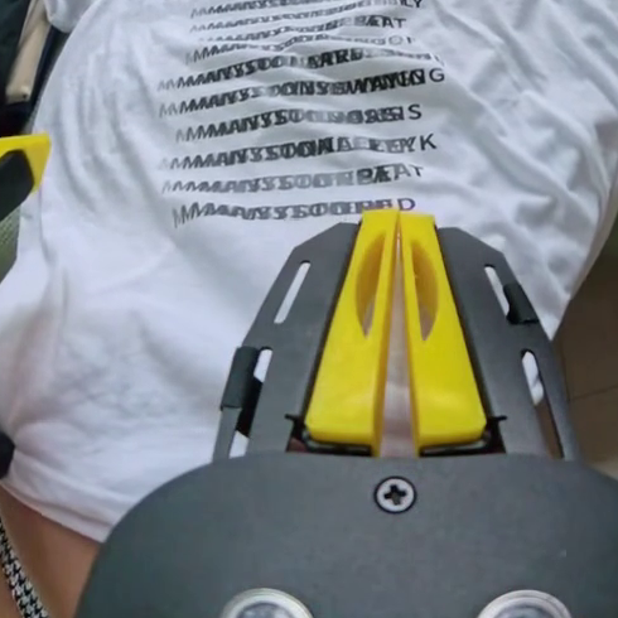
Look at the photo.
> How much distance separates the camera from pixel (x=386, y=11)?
Around 8.7 inches.
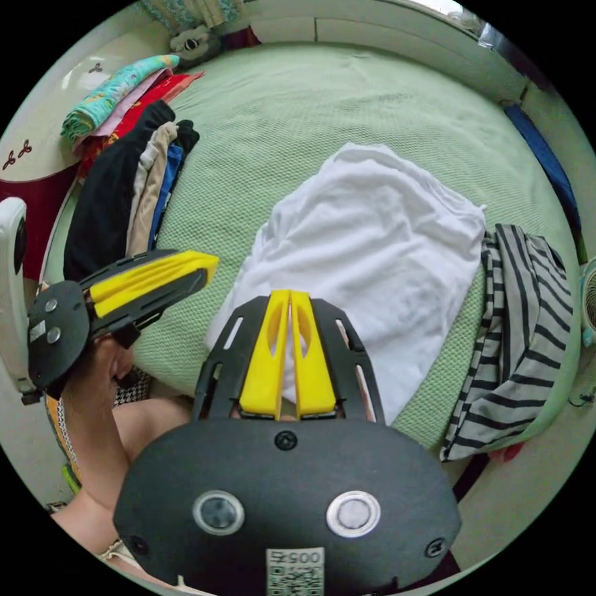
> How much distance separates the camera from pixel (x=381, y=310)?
Around 8.3 inches.
